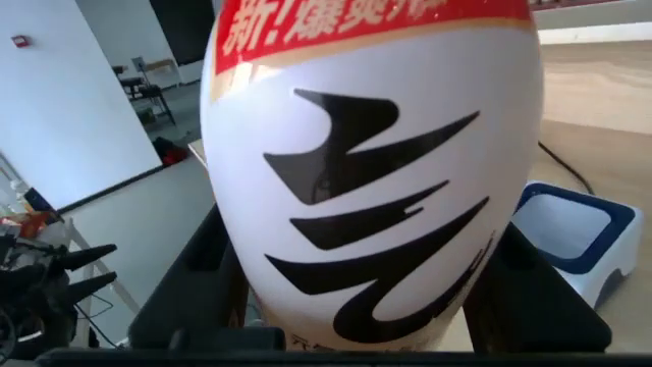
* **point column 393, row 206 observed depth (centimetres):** 6.1
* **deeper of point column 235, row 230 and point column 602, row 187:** point column 602, row 187
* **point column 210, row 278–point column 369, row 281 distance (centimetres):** 3.7
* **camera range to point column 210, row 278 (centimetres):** 7.7
